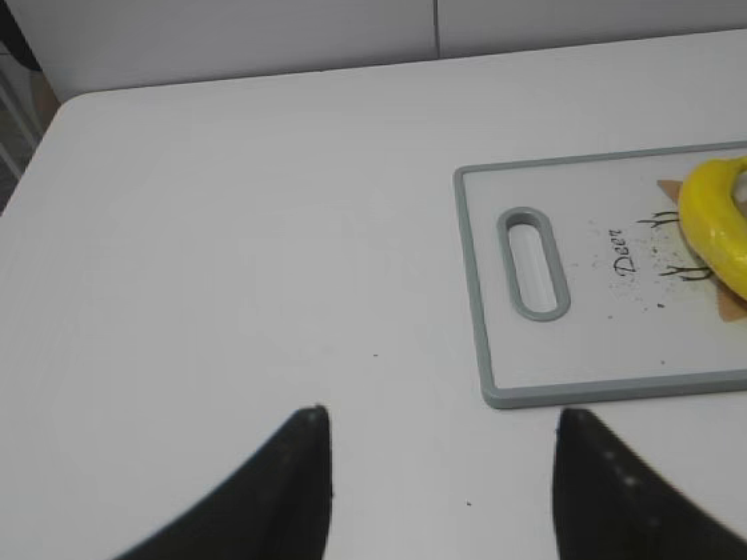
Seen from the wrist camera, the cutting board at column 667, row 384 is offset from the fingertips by 14 centimetres to the right.
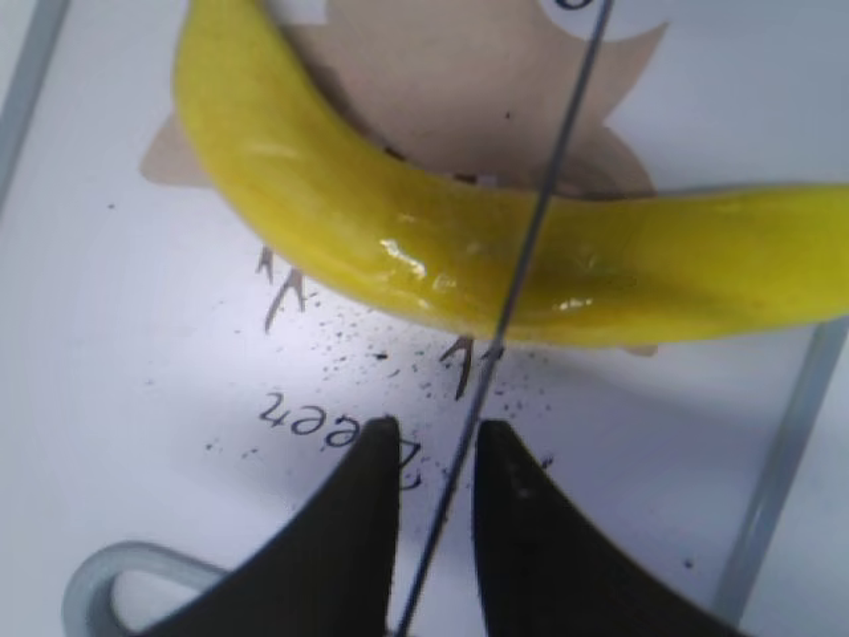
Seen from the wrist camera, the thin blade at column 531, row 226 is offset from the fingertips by 2 centimetres to the right.
